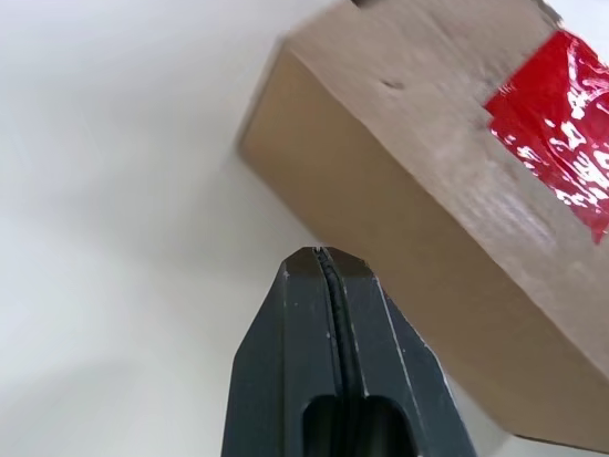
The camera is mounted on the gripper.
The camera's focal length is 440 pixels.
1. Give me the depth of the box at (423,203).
11.3cm
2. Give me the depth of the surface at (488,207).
11.5cm
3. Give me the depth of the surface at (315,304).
6.8cm
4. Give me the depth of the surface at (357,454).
6.1cm
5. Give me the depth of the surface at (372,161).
11.6cm
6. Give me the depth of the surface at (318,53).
11.3cm
